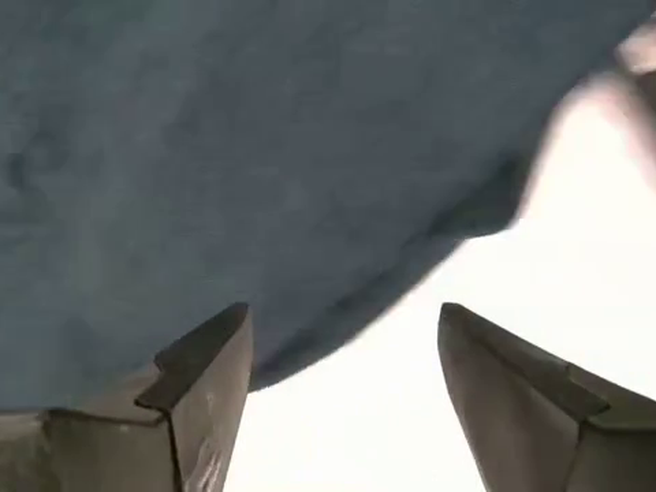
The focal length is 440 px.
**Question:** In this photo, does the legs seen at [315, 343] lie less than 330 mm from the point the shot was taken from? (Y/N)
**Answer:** Y

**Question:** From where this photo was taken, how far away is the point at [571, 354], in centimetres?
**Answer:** It's 18 cm away.

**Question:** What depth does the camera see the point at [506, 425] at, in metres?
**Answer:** The point at [506, 425] sits about 0.08 m away.

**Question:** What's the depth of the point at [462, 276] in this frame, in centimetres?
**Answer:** I'd estimate 19 cm.

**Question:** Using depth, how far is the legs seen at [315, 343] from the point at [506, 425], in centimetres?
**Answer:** It's about 12 cm.

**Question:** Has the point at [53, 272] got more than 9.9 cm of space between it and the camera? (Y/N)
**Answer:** Y

